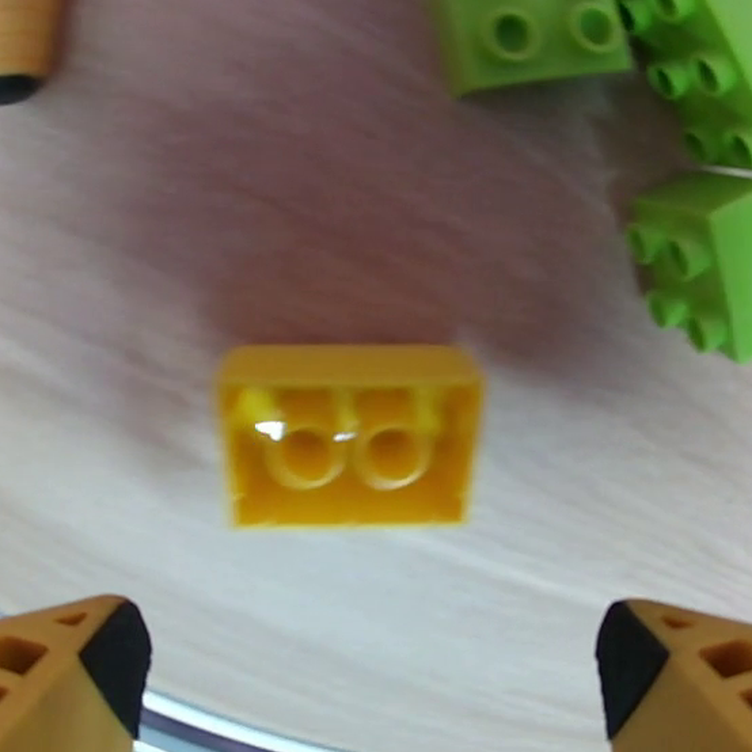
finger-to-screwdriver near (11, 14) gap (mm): 131
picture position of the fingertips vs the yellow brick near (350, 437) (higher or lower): lower
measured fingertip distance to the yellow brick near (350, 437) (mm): 37
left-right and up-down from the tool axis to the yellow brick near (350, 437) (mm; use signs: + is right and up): (-5, 23)
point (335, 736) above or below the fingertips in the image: below
